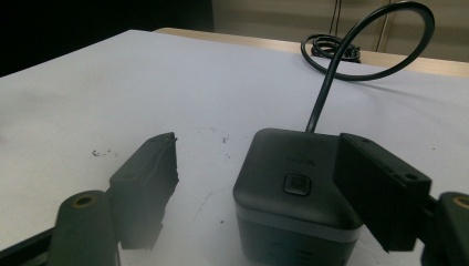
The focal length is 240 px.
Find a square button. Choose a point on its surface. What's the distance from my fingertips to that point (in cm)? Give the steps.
Where the fingertips would meet: at (253, 146), depth: about 11.2 cm
Square button: at (298, 182), depth: about 11.6 cm
Ahead = object depth - fingertip depth = 11.6 - 11.2 = 0.4 cm
Right of the fingertips: about 2.2 cm
Down from the fingertips: about 1.7 cm
Distance = sqrt(ahead^2 + right^2 + down^2) = sqrt(0.4^2 + 2.2^2 + 1.7^2) = 2.8 cm
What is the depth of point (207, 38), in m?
0.541
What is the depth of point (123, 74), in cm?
38.6
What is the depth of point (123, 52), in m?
0.467
